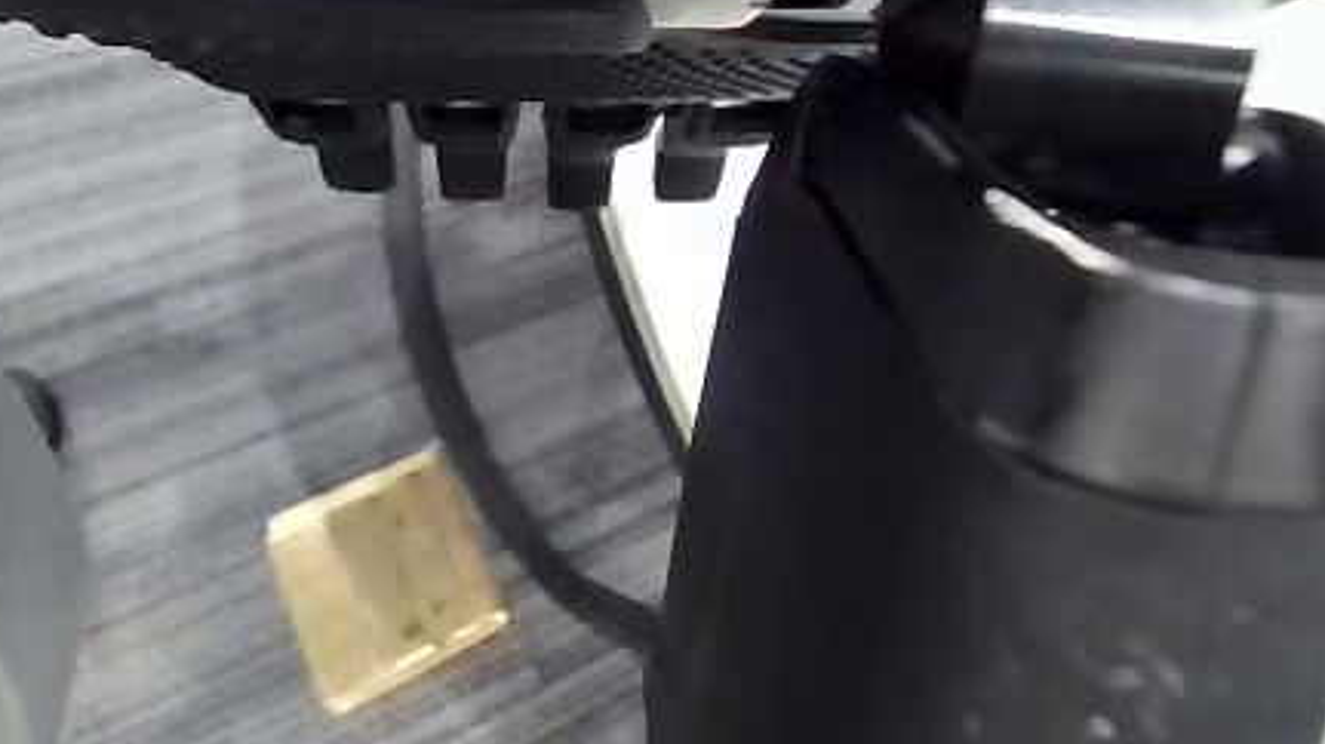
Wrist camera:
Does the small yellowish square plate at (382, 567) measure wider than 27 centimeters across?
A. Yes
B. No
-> B
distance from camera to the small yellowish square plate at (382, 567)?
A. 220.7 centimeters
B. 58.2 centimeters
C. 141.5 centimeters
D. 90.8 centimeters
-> B
